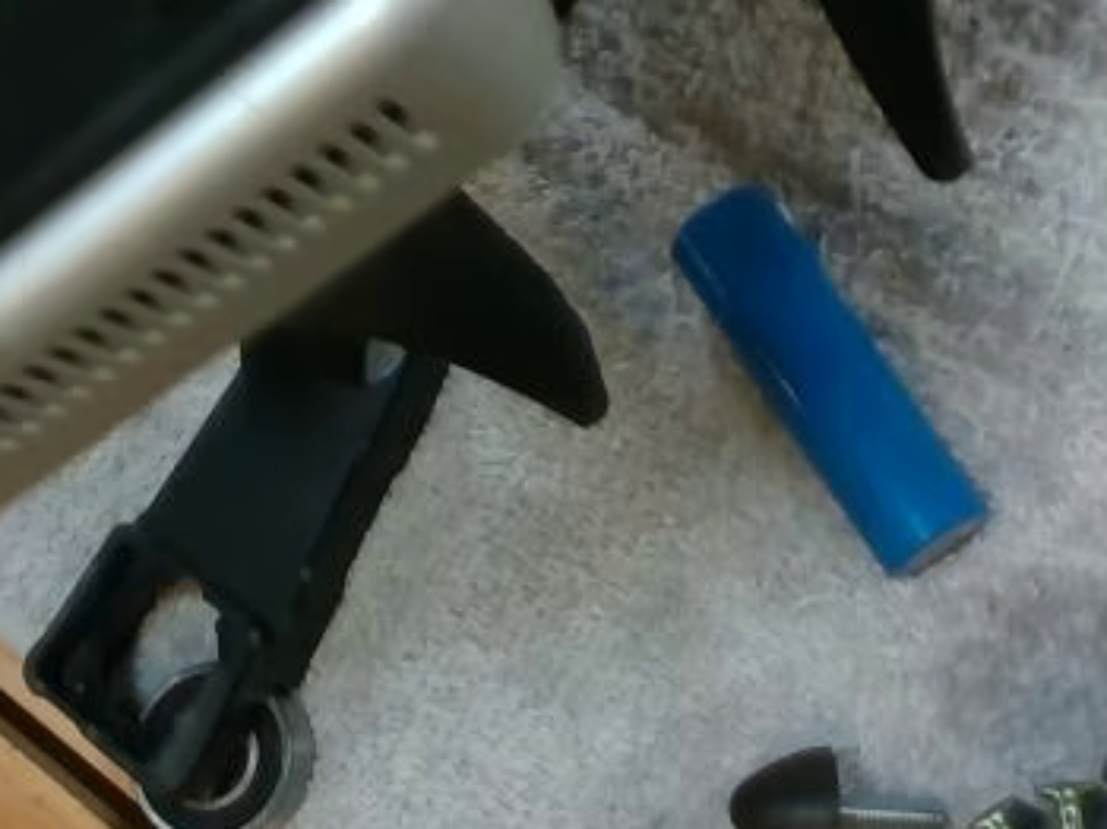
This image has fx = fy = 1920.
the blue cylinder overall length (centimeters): 7
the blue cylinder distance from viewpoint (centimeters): 30
